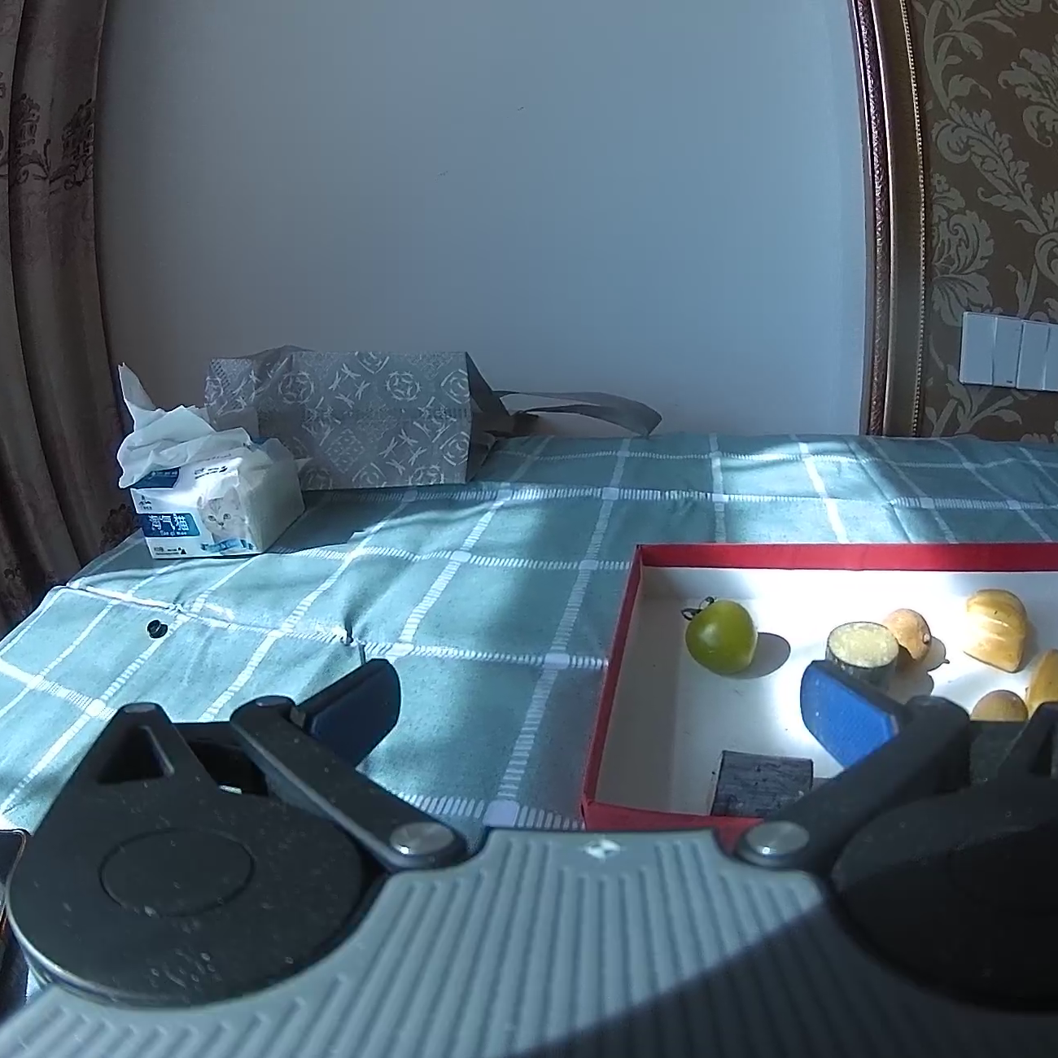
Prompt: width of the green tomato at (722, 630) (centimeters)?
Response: 3.4 cm

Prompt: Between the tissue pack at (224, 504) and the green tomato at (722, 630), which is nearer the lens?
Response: the green tomato

